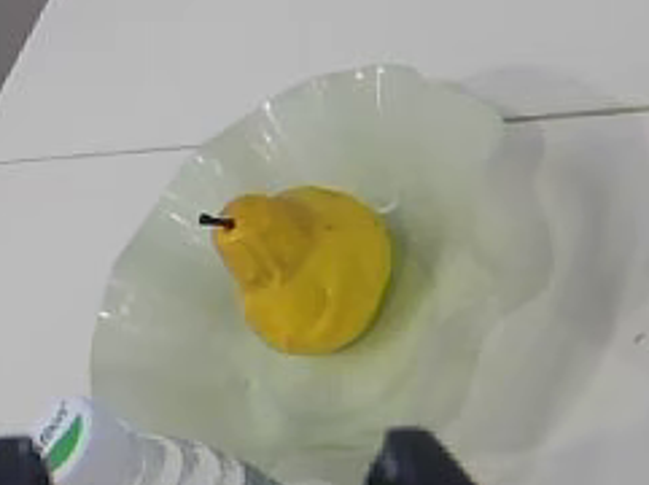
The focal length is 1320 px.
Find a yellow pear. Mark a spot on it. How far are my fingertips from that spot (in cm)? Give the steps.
Where the fingertips would meet: at (195, 471), depth ≈ 12.1 cm
Yellow pear: at (305, 251), depth ≈ 55.6 cm
Ahead = object depth − fingertip depth = 55.6 − 12.1 = 43.5 cm
Right of the fingertips ≈ 4.2 cm
Down from the fingertips ≈ -0.1 cm
Distance = √(ahead² + right² + down²) = √(43.5² + 4.2² + (-0.1)²) = 43.7 cm
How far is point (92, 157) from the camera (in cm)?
83.8
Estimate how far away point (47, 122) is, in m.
0.908
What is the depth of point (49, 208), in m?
0.837
